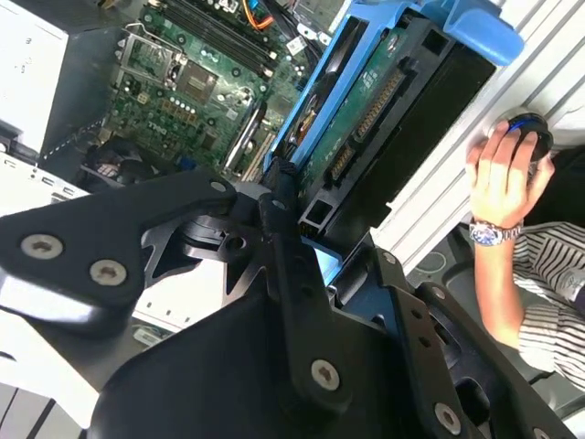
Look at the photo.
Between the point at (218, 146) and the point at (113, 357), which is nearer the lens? point at (113, 357)
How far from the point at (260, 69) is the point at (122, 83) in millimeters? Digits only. 180
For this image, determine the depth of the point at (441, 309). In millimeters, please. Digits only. 112
